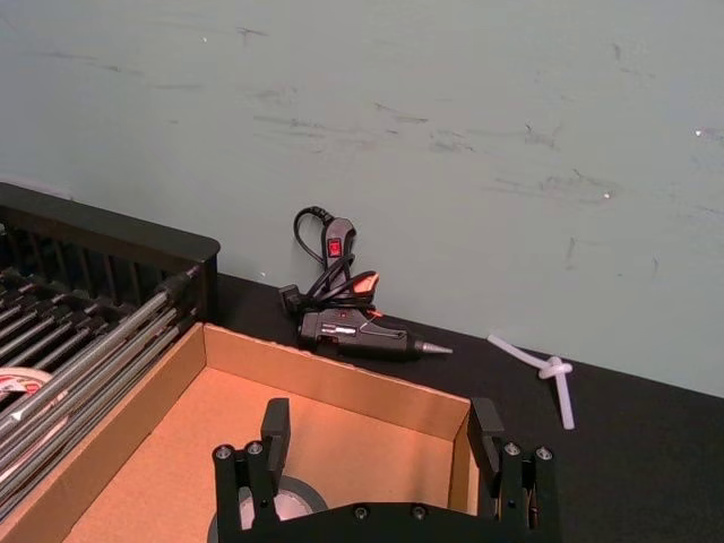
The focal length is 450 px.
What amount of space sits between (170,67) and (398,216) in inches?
8.52

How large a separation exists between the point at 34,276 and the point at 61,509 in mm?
229

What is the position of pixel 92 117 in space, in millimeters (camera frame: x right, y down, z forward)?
(-243, -144, 393)

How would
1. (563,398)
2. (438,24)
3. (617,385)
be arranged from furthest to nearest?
(617,385) → (563,398) → (438,24)

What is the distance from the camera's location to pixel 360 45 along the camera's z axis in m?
0.304

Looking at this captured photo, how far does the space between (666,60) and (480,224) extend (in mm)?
151

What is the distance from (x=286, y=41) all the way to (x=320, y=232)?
0.148 metres

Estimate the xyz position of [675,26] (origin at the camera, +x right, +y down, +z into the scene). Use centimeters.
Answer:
(17.9, -14.5, 25.4)

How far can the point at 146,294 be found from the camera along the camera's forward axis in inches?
13.22

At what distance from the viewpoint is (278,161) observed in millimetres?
364

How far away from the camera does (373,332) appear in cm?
35.2

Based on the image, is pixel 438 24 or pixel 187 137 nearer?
pixel 438 24

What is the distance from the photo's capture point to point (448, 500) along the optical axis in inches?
10.45

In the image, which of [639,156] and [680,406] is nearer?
[639,156]

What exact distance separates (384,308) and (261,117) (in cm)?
19.4

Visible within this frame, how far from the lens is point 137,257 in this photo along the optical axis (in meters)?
0.311

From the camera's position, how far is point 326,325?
35.0 cm

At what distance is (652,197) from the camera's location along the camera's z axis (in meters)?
0.304

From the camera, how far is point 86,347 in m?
0.320

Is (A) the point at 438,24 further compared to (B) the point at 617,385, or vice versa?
(B) the point at 617,385

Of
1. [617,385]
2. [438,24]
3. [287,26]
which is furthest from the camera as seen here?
[617,385]

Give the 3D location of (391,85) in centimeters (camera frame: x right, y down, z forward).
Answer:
(1.9, -13.5, 31.1)

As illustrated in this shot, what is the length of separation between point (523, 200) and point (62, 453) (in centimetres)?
32.2
